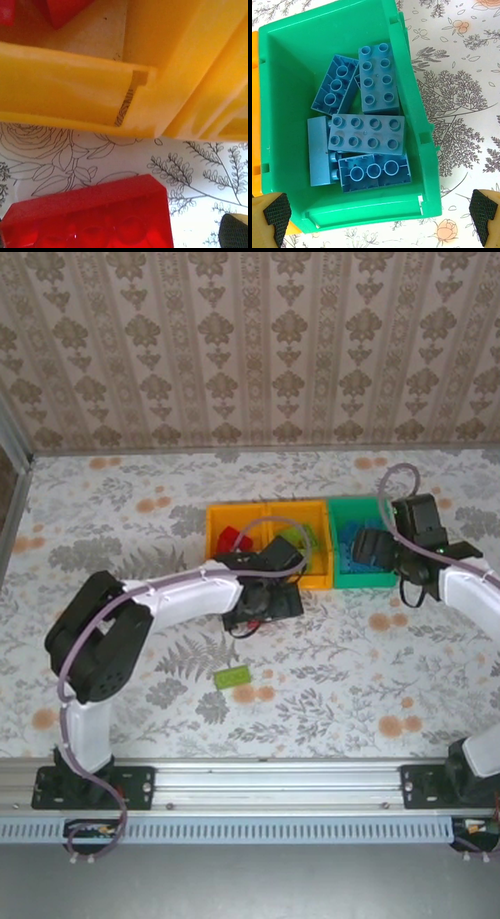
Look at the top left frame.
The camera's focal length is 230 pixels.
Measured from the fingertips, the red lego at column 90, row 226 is 1cm away.
